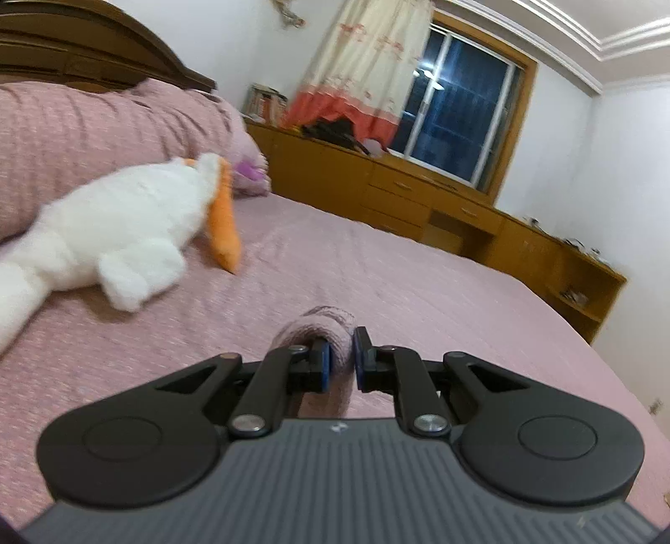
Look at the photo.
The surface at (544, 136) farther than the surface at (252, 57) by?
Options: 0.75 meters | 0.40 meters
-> 0.40 meters
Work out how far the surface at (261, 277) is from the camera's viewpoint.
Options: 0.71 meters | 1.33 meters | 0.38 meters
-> 0.71 meters
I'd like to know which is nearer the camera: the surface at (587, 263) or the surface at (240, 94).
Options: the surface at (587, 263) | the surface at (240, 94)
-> the surface at (587, 263)
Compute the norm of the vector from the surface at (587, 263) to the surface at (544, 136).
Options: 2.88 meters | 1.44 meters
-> 1.44 meters
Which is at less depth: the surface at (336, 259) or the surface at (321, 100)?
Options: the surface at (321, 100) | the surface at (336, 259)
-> the surface at (336, 259)
